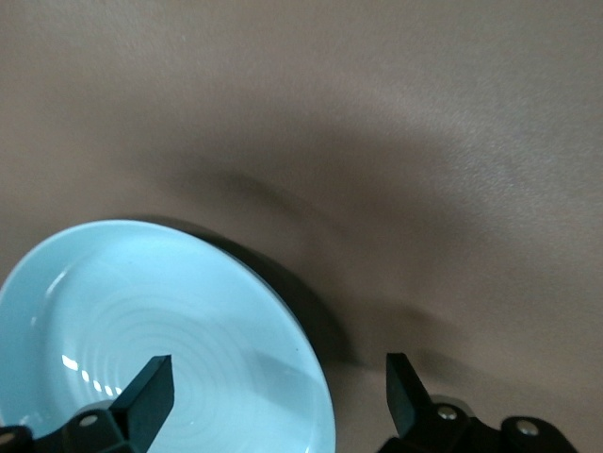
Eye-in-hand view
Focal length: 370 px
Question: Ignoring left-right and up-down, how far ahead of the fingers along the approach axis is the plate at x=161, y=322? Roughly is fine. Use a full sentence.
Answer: Ignoring sideways offset, the plate at x=161, y=322 is ahead of the fingertips along the gripper's pointing direction by 0.02m.

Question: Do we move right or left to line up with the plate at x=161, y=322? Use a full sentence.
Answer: For alignment with the plate at x=161, y=322, the direction of travel is left.

